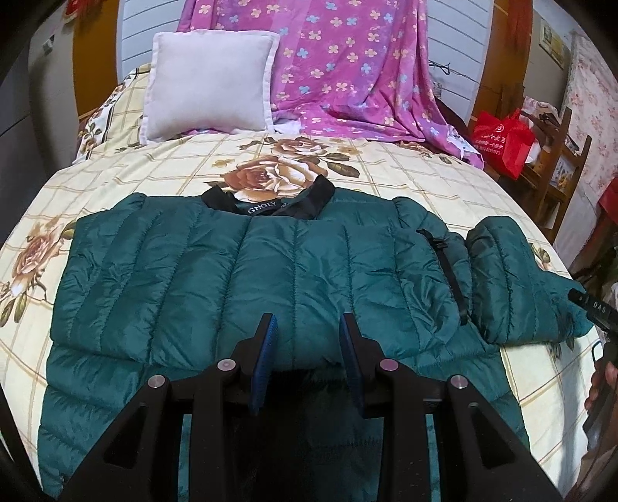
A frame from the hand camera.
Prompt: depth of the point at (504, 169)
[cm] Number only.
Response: 72.9

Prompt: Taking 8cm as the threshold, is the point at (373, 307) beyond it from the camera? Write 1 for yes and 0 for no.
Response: 1

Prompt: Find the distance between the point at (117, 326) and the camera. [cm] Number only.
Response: 12.8

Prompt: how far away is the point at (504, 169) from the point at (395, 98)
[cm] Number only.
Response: 58.1

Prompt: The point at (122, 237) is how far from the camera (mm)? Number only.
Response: 184

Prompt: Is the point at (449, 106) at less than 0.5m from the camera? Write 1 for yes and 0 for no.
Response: 0

